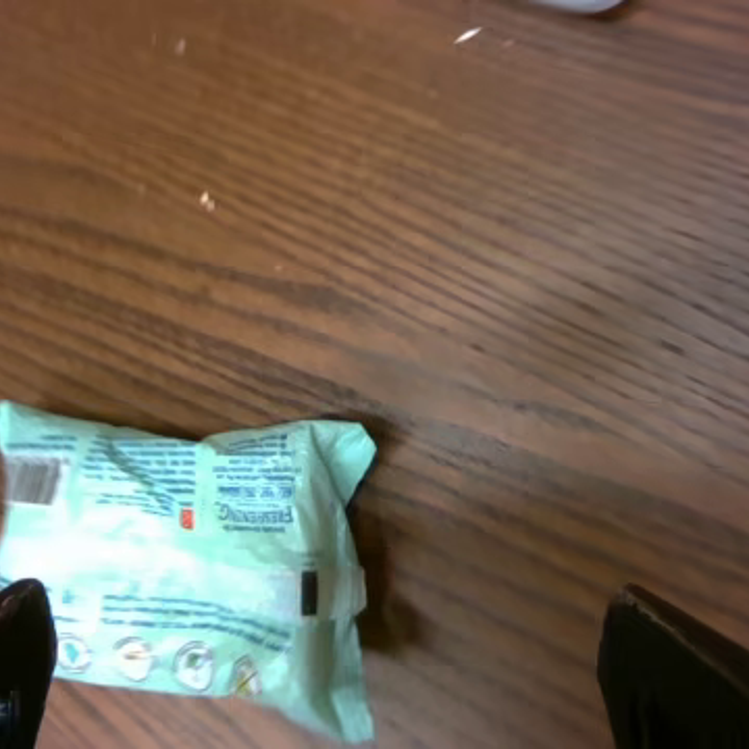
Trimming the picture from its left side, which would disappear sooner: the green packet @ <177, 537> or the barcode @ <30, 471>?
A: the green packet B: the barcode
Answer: B
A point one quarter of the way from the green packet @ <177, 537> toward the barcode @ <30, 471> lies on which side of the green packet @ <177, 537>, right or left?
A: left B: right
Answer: A
